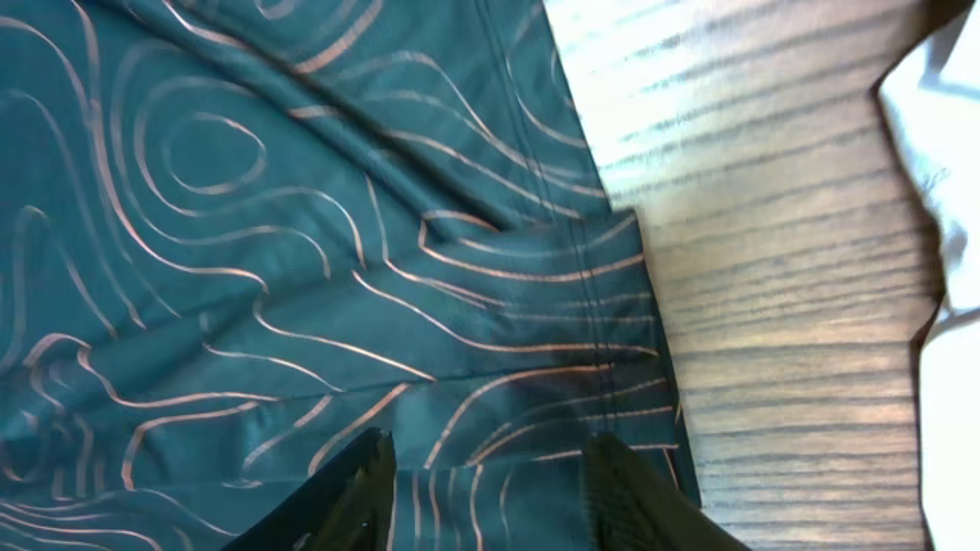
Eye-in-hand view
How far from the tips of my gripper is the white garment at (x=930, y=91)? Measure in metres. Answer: Approximately 0.139 metres.
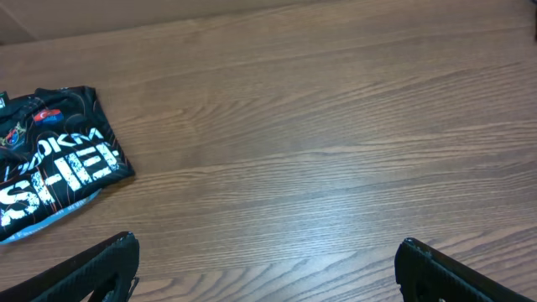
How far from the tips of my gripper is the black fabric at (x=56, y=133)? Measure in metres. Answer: Approximately 0.443 metres.
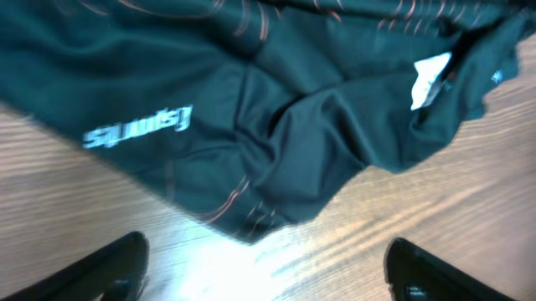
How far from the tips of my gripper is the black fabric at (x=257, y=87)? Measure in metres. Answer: Approximately 0.117 metres.
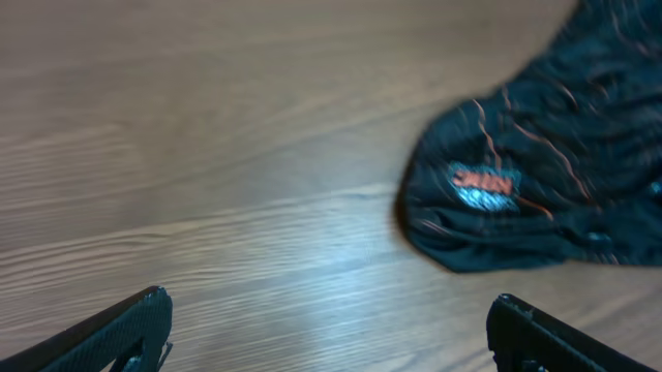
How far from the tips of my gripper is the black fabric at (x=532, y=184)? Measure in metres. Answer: Approximately 0.326 metres.
